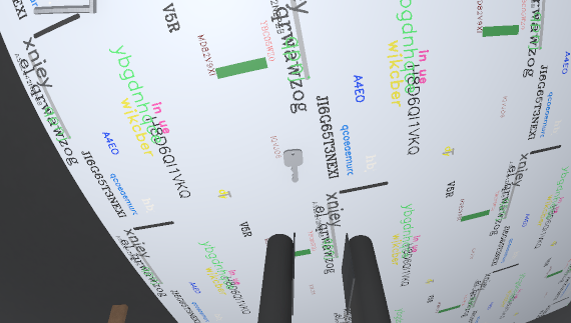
- range to point (524, 211): 53.3 centimetres
- viewer distance to point (422, 207): 50.6 centimetres
- range to point (27, 144): 133.7 centimetres
- camera range to the hex key at (72, 8): 30.6 centimetres
- point (38, 188) camera depth: 148.1 centimetres
- farther from viewpoint point (158, 133) vs point (88, 215): point (88, 215)
- point (422, 207) / the hex key at (72, 8) distance: 52.6 centimetres
- point (118, 195) depth from viewpoint: 45.9 centimetres
